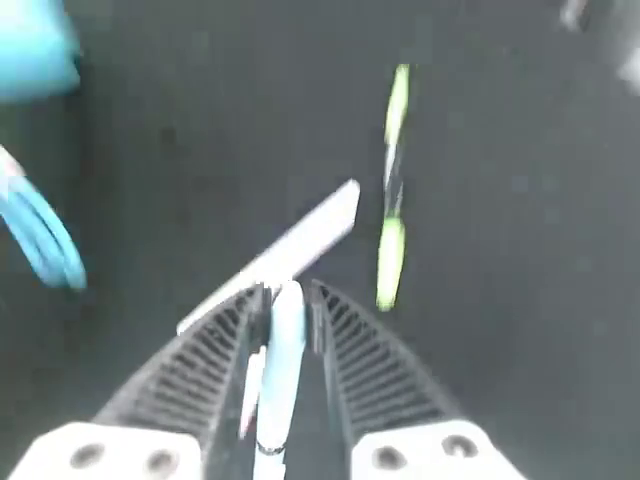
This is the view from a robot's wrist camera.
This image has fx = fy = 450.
**does point 424,243 sit closer to the lens than point 151,462 does
(Y/N)**
N

**Camera-to-point 437,59 range in mm? Just the number.**
351

**Quick one: depth of point 102,295 in mm? Just the number.**
269

**depth of point 221,285
(in mm) Just the number.**
285

**What is the distance between the camera and point 628,438 in mm? Just the number.**
330

**How far is point 313,194 from me, looking through this camera in mm? Just the number.**
310

**I need the actual distance from point 151,462 to point 313,194, not the on-screen one. (in mm) Just the number.**
247

**Between point 102,295 and point 437,59, how far is it in mm? Just the number.**
291

